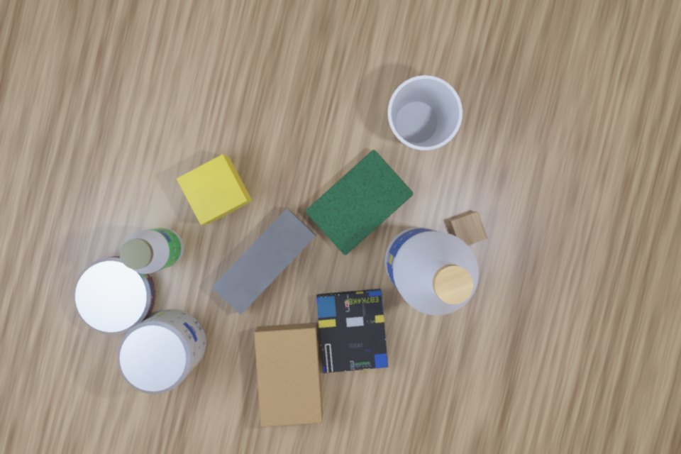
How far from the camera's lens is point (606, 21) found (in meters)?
0.965

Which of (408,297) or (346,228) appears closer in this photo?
(408,297)

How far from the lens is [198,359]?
3.042 feet

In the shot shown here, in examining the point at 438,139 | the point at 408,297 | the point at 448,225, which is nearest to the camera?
the point at 408,297

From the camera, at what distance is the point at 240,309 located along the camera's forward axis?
93.5 centimetres

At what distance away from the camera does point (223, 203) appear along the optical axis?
0.914 metres

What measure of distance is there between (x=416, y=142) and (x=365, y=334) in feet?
0.725

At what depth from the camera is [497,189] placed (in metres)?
0.970

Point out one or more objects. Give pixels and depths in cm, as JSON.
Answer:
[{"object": "bottle", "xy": [152, 250], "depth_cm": 84.4}, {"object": "cup", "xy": [425, 113], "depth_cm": 96.4}]

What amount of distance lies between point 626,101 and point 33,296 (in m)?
0.702

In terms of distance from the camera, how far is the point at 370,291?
944mm

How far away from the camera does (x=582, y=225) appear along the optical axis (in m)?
0.971

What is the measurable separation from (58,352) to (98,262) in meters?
0.122

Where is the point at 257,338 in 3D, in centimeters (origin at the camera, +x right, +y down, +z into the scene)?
(-9.0, 12.0, 92.7)

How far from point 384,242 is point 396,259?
0.168 metres

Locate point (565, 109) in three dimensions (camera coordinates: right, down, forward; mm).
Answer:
(252, -132, 968)

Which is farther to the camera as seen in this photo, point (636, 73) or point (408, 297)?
point (636, 73)

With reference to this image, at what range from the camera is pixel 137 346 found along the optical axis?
863 mm
